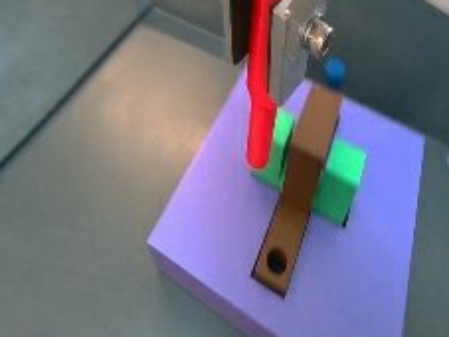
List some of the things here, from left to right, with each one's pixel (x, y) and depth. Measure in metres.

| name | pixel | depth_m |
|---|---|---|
| green block | [273, 173] | 0.312 |
| brown block | [311, 139] | 0.256 |
| green block | [341, 179] | 0.270 |

